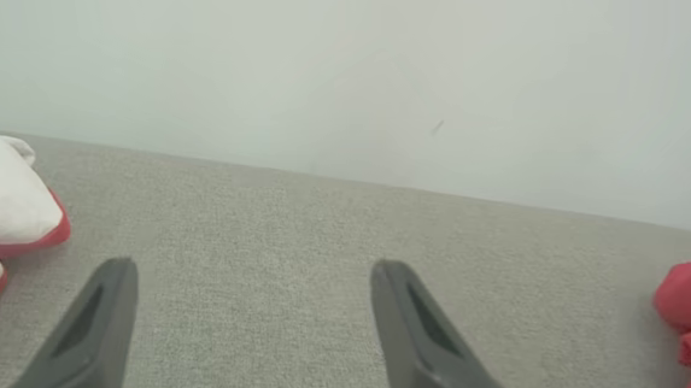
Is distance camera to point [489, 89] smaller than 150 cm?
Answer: Yes.
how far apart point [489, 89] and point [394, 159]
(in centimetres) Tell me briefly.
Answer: Best guess: 11.5 cm.
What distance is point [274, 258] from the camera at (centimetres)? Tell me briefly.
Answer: Depth: 31.4 cm.
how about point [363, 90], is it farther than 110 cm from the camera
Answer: No.
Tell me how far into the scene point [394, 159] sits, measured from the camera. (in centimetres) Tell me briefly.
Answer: Its depth is about 65.8 cm.
